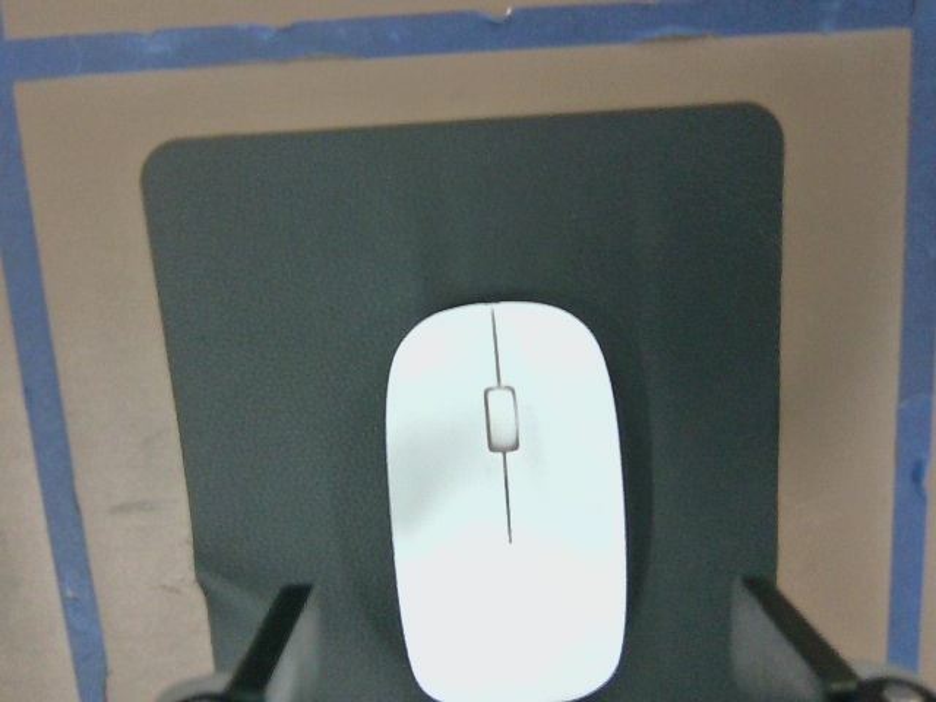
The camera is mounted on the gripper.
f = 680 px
Input: Which way is the white mouse @ <505, 481> from the hand, and how far along each of the hand's axes?
Output: left by 0.4cm / up by 2.6cm / forward by 0.8cm
